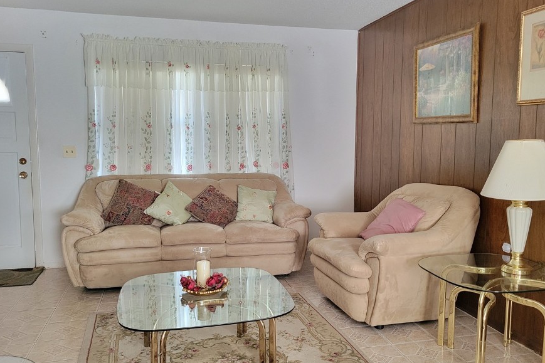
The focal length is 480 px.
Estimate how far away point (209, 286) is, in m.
2.723
